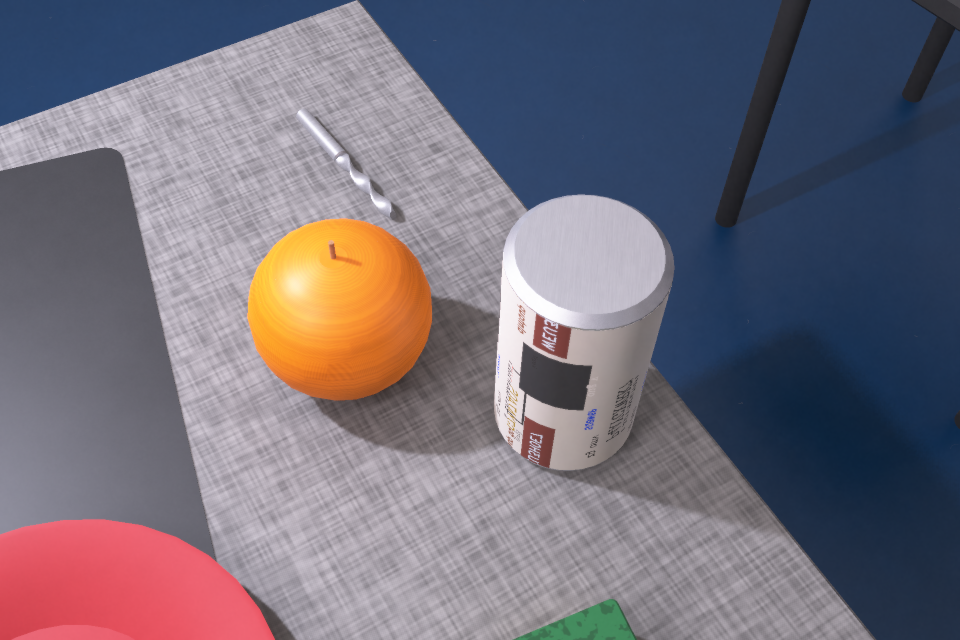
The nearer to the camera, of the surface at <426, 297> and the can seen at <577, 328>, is the can seen at <577, 328>.
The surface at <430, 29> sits 157.9cm from the camera.
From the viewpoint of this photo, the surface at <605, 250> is 40.8cm away.
